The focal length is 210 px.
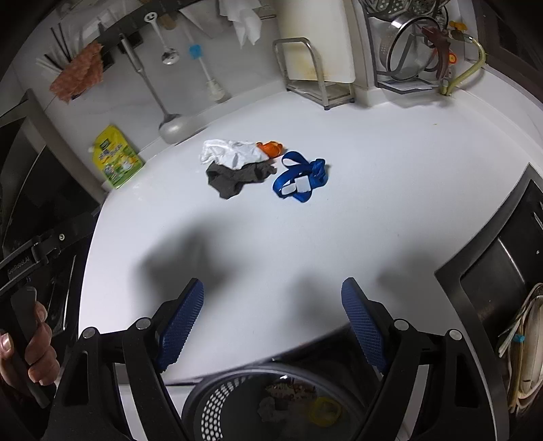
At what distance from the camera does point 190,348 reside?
191 mm

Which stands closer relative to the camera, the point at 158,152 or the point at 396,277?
the point at 396,277

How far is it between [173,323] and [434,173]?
12.93 inches

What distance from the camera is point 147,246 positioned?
30.4 centimetres

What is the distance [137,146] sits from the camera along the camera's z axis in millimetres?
487

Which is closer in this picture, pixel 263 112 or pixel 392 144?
pixel 392 144

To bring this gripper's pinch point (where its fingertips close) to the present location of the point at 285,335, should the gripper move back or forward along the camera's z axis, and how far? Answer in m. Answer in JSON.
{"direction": "forward", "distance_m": 0.047}

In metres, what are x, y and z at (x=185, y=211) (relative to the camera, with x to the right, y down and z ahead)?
(-0.141, -0.033, 0.319)

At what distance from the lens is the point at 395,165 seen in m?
0.247

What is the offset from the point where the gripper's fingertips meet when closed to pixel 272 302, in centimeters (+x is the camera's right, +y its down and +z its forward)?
(-0.1, 3.3, 6.9)

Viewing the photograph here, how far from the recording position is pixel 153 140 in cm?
49.9

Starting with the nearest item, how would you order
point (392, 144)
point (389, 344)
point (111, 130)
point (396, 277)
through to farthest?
point (389, 344) < point (396, 277) < point (392, 144) < point (111, 130)

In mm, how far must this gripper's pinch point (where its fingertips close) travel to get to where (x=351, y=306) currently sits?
51

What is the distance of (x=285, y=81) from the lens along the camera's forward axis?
48.4cm

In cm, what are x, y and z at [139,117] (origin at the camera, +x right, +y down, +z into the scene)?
(-37.0, -31.8, 43.2)

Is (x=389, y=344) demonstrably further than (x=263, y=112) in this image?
No

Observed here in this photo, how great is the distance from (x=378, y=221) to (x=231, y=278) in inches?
6.96

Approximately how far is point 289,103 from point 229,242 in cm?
39.3

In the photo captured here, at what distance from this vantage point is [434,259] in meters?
0.166

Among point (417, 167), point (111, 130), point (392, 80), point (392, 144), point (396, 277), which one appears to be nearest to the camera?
point (396, 277)

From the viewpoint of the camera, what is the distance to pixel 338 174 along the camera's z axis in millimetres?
266

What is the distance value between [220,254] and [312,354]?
156mm

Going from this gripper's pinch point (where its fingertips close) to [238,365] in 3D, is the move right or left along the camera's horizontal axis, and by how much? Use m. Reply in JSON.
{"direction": "left", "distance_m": 0.034}

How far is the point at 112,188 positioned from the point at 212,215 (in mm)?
509

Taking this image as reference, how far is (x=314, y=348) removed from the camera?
0.546 feet

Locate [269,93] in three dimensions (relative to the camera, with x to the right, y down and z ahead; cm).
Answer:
(-0.8, -40.1, 51.2)

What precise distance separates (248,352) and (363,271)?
13.6 centimetres
